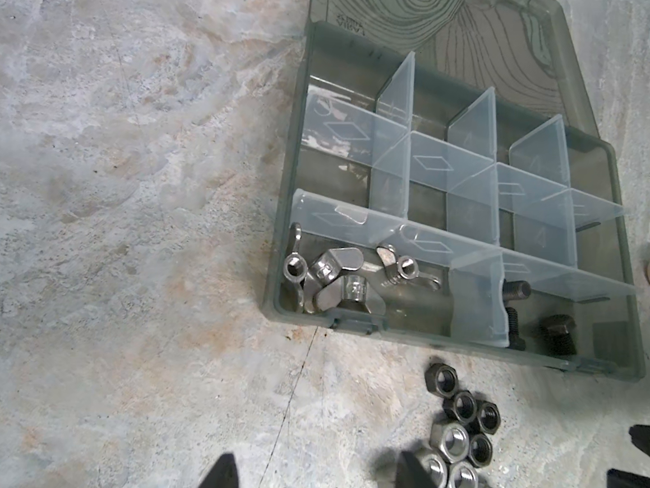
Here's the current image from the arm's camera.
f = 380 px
> Give the coordinates of the black nut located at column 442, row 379 relative to where the fingertips meet when the gripper is closed, in millimeters, camera axes x forward, y right, z down.
(190, 95, 38)
